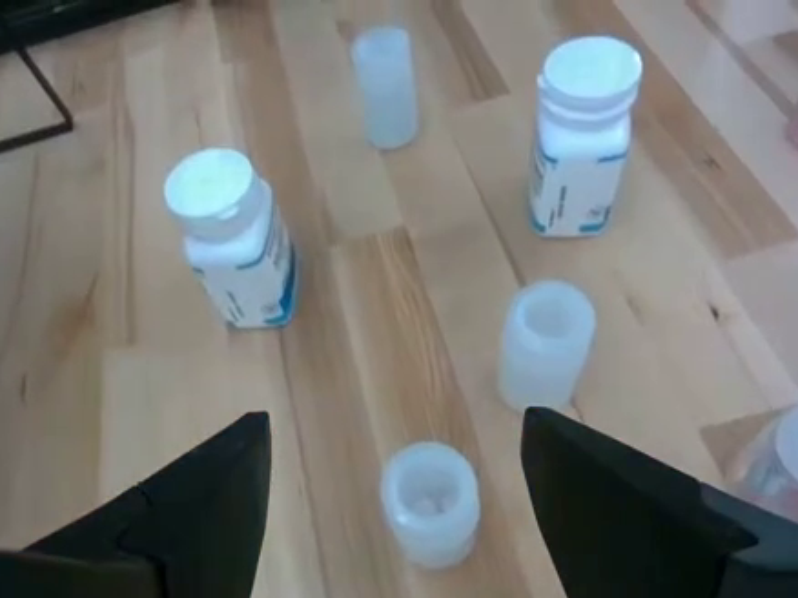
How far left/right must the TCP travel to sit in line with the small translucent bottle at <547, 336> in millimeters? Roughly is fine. right by 64 mm
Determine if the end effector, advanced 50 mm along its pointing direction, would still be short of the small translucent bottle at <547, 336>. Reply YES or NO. YES
